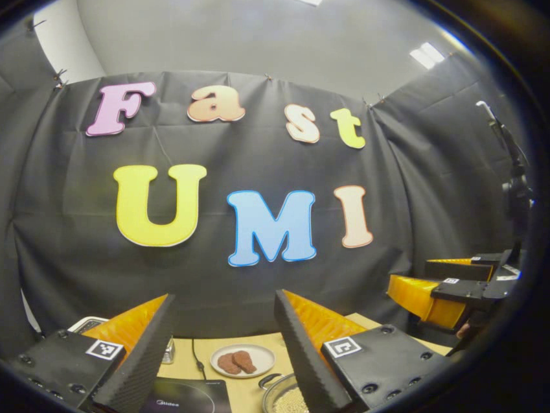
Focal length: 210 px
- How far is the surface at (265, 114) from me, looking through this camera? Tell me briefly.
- Along the camera's viewing axis, the surface at (265, 114) is 86.4 cm out.
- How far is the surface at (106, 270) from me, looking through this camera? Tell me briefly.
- Along the camera's viewing axis, the surface at (106, 270) is 48.4 cm out.
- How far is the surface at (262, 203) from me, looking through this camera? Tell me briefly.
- Along the camera's viewing axis, the surface at (262, 203) is 73.1 cm out.
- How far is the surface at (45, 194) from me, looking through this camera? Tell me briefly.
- Along the camera's viewing axis, the surface at (45, 194) is 39.7 cm out.
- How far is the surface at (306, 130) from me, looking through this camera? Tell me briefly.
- Along the camera's viewing axis, the surface at (306, 130) is 90.9 cm out.
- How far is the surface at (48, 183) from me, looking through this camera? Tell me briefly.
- Along the camera's viewing axis, the surface at (48, 183) is 41.1 cm out.
